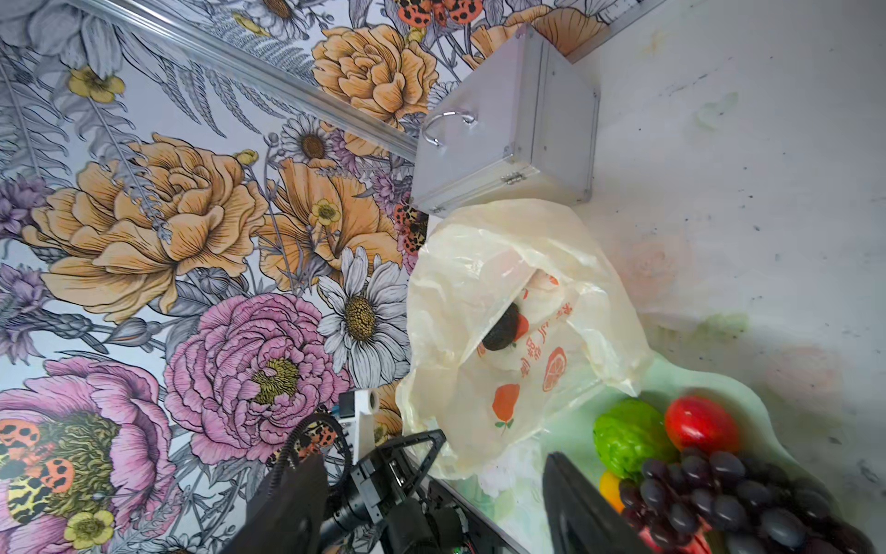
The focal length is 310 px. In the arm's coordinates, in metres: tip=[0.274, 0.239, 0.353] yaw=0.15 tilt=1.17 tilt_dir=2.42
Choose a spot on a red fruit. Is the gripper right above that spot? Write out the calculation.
Red fruit: pixel (699, 425)
Spot straight below the gripper: (726, 427)
Offset right in the picture ~ -0.013 m
Offset up in the picture ~ 0.001 m
Picture right, in the arm's axes = (cos(yaw), sin(yaw)) = (cos(0.15), sin(0.15)) = (0.989, 0.149)
Picture up, in the arm's axes = (-sin(yaw), cos(yaw)) = (-0.149, 0.989)
Move = offset right * picture right + offset up * picture up = -0.013 * (0.989, 0.149) + 0.001 * (-0.149, 0.989) = (-0.013, -0.001) m
New position = tip + move = (0.274, 0.239) + (-0.013, -0.001) = (0.261, 0.238) m
Length of the move = sqrt((-0.013)**2 + (-0.001)**2) = 0.013 m
Lined up (within 0.02 m)? 0.013 < 0.02, so yes
